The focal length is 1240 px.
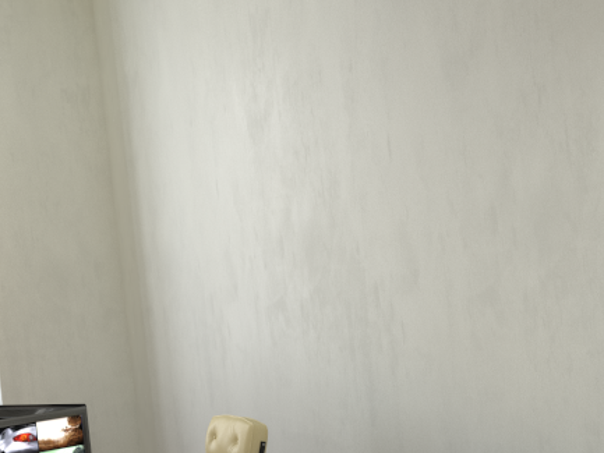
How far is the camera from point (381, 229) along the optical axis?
23.4 ft

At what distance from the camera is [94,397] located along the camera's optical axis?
10002 mm

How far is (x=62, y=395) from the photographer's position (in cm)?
985

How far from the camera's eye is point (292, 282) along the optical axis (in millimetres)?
7984

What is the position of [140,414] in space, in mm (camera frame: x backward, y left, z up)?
(-10138, 1333, -1560)

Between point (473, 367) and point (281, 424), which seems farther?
point (281, 424)

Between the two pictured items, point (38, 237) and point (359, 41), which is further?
point (38, 237)

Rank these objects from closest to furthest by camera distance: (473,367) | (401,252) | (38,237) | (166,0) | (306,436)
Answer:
(473,367) < (401,252) < (306,436) < (166,0) < (38,237)

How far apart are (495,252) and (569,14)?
3.96 feet

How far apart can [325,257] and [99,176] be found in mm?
3183

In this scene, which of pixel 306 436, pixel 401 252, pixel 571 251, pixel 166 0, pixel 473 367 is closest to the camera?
pixel 571 251

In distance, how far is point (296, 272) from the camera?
7932mm

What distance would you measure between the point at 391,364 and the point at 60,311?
3682 mm

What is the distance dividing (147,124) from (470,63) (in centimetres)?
374

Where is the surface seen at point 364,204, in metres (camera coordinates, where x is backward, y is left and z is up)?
(-7.26, -0.34, 0.12)

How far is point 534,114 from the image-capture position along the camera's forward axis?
6086 millimetres

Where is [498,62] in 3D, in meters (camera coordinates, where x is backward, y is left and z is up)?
(-6.26, -0.92, 0.78)

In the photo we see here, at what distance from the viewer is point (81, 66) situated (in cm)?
1018

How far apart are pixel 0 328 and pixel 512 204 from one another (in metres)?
4.86

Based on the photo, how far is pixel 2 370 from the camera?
378 inches

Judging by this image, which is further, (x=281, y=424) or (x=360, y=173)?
(x=281, y=424)

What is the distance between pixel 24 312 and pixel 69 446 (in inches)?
164

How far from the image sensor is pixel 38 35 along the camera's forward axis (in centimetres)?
1000
